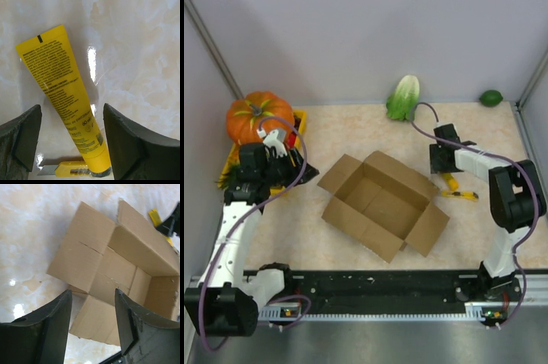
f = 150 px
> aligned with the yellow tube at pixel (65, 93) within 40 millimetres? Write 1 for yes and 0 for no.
1
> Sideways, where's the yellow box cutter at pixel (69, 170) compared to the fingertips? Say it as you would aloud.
Five millimetres left
